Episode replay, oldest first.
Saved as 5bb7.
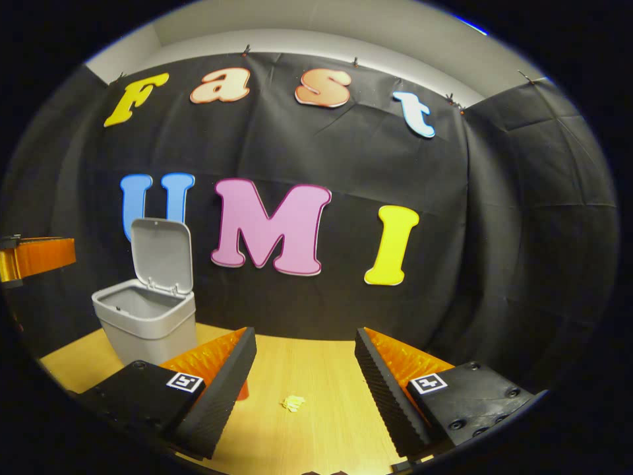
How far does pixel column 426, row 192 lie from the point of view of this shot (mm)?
672 millimetres
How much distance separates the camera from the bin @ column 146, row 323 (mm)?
252 millimetres
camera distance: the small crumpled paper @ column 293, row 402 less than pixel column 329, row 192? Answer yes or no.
yes
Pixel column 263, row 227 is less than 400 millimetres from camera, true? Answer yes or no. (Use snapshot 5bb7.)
no
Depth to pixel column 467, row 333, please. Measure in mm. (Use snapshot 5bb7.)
587 millimetres
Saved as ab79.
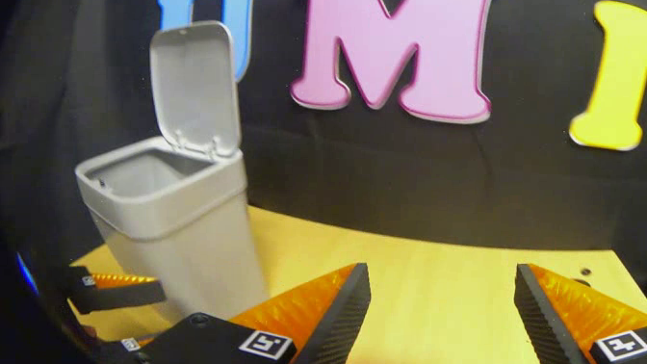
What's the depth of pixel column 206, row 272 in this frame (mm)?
352 millimetres
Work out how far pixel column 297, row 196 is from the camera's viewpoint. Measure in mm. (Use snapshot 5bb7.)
604 millimetres
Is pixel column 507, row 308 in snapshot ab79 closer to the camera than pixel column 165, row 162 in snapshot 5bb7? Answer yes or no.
yes
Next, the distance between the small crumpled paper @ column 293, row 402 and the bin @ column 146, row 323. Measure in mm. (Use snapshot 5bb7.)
414 millimetres
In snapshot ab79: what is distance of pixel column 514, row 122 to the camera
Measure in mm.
409 millimetres
